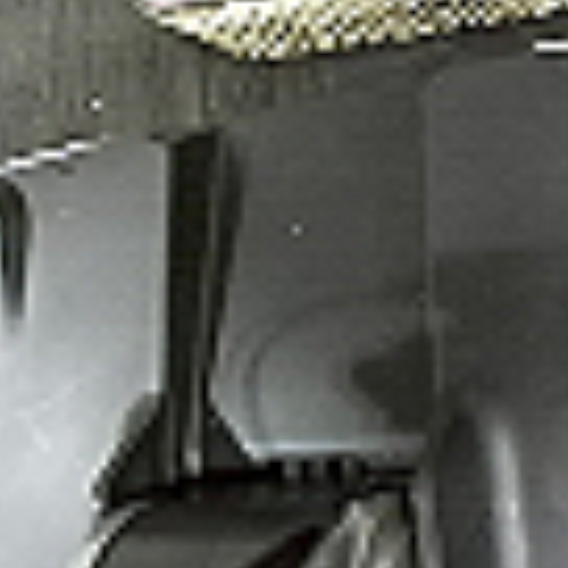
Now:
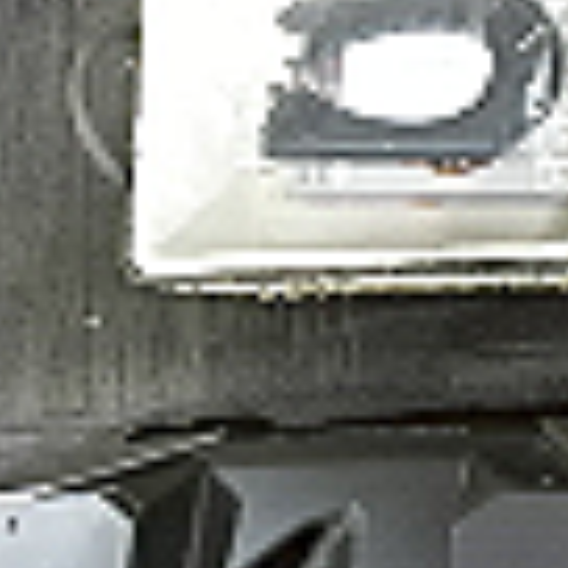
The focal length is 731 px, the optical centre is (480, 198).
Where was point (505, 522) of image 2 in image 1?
[459, 80]
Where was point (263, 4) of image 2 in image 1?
out of view
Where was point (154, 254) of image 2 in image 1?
out of view
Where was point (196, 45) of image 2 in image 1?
out of view
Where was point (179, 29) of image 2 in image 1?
out of view
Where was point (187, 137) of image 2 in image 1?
out of view
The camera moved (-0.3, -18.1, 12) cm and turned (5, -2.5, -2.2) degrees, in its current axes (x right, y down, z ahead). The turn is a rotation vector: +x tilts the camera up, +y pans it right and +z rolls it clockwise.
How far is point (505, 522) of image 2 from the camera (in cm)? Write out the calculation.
In image 1: (459, 80)
Lens distortion: small
Corrected for the turn = (459, 80) rotated by (-5, 2.5, 2.2) degrees = (494, 145)
Parallax in y = 145 - 522 = -377 px
Pixels from centre = 145 - 198 = -53 px
Depth = (focal length * move down - pixels from centre * move ahead) / parallax = (731 * (-18.1) - (-53) * 12) / (-377) = (-13231.1 - (-636)) / (-377) = -12595.1 / (-377) = 33.4 cm
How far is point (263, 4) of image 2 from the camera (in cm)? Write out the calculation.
In image 1: out of view, so can't triangulate
Estimated depth ~ 65.1 cm
